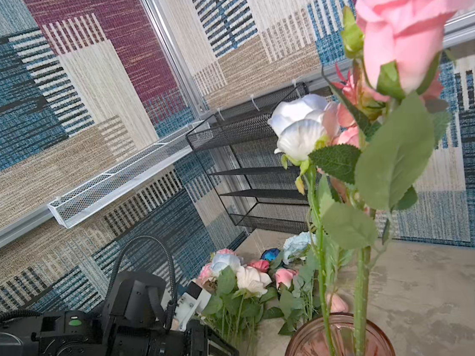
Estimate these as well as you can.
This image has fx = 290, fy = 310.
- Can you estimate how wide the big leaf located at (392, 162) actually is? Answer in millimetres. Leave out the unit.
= 40
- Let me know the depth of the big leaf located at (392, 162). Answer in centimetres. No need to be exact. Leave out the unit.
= 20
